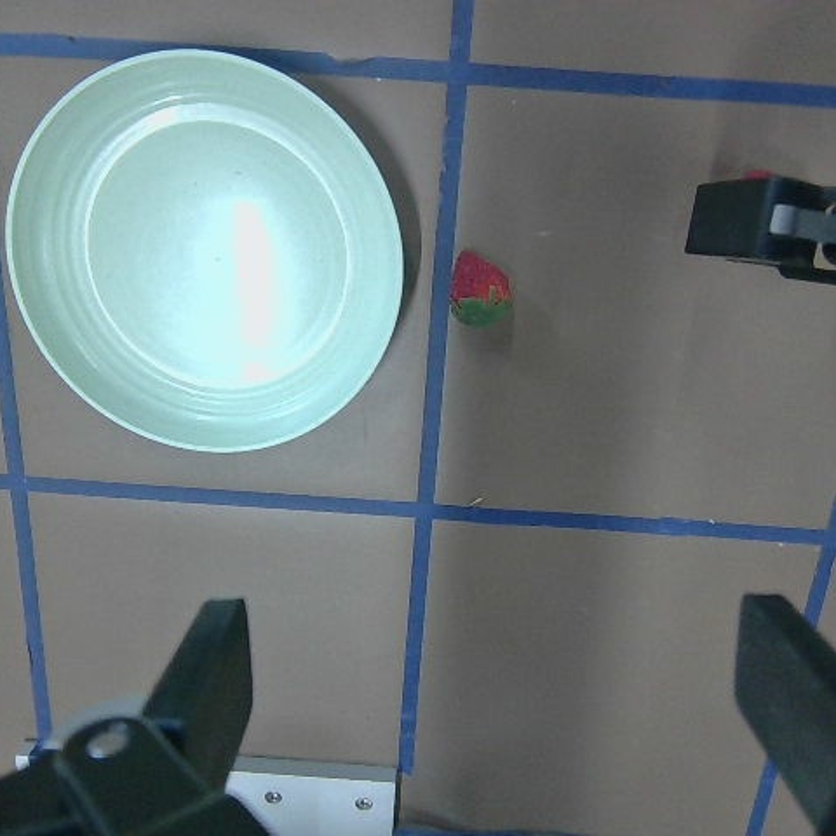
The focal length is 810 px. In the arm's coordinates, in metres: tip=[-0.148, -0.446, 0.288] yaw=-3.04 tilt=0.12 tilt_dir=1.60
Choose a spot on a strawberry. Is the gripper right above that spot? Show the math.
Strawberry: pixel (479, 286)
Spot straight below the gripper: (471, 324)
Gap right in the picture ≈ 0.004 m
Gap up in the picture ≈ 0.020 m
Picture right, in the arm's axes = (cos(yaw), sin(yaw)) = (cos(-3.04), sin(-3.04)) = (-0.995, -0.101)
Picture up, in the arm's axes = (-sin(yaw), cos(yaw)) = (0.101, -0.995)
Move = gap right × picture right + gap up × picture up = 0.004 × (-0.995, -0.101) + 0.020 × (0.101, -0.995) = (-0.002, -0.020) m
Goal = tip + move = (-0.148, -0.446) + (-0.002, -0.020) = (-0.150, -0.466) m
Distance to move = √((-0.002)² + (-0.020)²) = 0.02010 m
Lined up (within 0.02 m)? 0.02010 ≥ 0.02, so no
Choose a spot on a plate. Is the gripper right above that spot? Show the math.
Plate: pixel (204, 230)
Spot straight below the gripper: (471, 324)
Gap right in the picture ≈ -0.135 m
Gap up in the picture ≈ 0.048 m
Picture right, in the arm's axes = (cos(yaw), sin(yaw)) = (cos(-3.04), sin(-3.04)) = (-0.995, -0.101)
Picture up, in the arm's axes = (-sin(yaw), cos(yaw)) = (0.101, -0.995)
Move = gap right × picture right + gap up × picture up = -0.135 × (-0.995, -0.101) + 0.048 × (0.101, -0.995) = (0.139, -0.034) m
Goal = tip + move = (-0.148, -0.446) + (0.139, -0.034) = (-0.009, -0.480) m
Distance to move = √(0.139² + (-0.034)²) = 0.143 m
Lined up (within 0.02 m)? 0.143 ≥ 0.02, so no
